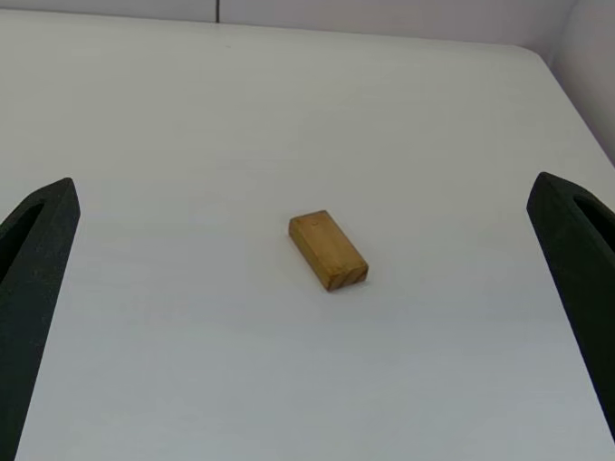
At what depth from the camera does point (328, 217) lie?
0.397m

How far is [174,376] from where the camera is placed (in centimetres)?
30.5

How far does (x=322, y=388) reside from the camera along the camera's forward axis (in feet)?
1.020

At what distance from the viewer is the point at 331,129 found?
1.694 ft

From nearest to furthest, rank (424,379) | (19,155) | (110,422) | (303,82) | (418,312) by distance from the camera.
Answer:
(110,422) → (424,379) → (418,312) → (19,155) → (303,82)

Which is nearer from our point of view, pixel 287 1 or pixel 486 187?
pixel 486 187

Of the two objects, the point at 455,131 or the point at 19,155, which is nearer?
the point at 19,155

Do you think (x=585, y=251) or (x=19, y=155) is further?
(x=19, y=155)

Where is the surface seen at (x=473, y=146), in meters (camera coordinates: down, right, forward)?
(-0.073, 0.140, 0.518)

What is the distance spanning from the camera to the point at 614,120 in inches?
21.64

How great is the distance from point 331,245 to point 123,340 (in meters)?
0.141

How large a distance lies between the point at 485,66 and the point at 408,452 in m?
0.477

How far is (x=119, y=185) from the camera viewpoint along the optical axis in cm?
42.4

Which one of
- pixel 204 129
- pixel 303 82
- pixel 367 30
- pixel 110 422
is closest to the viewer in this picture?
pixel 110 422

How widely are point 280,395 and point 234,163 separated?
213 mm

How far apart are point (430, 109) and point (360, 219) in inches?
7.51

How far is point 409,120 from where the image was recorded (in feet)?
1.783

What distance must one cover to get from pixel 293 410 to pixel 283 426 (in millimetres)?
10

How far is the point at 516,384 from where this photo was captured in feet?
1.078

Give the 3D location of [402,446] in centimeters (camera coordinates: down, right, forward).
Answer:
(10.5, 4.5, 29.2)

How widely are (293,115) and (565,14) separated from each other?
32.6 centimetres

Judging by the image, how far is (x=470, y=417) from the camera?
0.309 metres

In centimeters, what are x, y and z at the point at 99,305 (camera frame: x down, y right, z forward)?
(4.4, -12.3, 33.5)
